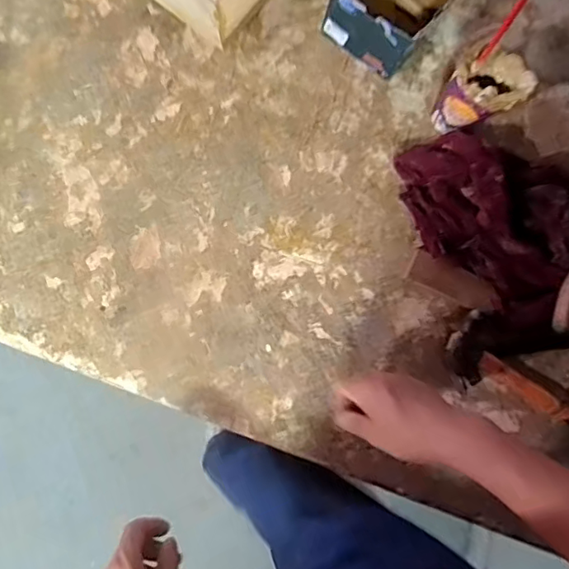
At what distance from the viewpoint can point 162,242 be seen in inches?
28.49

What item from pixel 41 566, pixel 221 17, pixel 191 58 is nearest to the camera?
pixel 221 17

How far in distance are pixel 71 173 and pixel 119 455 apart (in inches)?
37.94

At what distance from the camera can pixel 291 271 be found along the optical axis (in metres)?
0.75

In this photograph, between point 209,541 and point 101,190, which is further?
point 209,541

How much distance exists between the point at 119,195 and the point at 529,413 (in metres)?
0.62

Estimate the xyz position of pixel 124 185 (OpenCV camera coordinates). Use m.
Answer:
(-0.232, -0.143, 0.723)

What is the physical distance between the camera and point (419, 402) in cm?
56.6

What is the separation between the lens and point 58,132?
716 millimetres

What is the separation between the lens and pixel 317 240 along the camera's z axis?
756 mm

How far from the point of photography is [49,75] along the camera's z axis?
2.350 feet

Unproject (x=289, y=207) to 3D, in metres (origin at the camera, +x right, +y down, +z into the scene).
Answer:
(0.005, -0.114, 0.757)

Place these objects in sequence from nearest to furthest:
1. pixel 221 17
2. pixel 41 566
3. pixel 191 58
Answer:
pixel 221 17, pixel 191 58, pixel 41 566

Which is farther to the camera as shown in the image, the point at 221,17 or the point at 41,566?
the point at 41,566

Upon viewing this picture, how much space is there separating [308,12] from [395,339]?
1.672ft

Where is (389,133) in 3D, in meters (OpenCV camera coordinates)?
(0.153, -0.228, 0.790)

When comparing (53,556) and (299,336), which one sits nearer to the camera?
(299,336)

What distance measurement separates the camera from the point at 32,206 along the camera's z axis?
70.3cm

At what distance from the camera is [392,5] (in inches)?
31.39

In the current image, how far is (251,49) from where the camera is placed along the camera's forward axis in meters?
0.77

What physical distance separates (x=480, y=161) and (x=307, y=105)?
24.9 cm

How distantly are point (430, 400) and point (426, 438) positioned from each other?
0.117ft

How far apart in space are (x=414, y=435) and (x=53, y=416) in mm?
1152
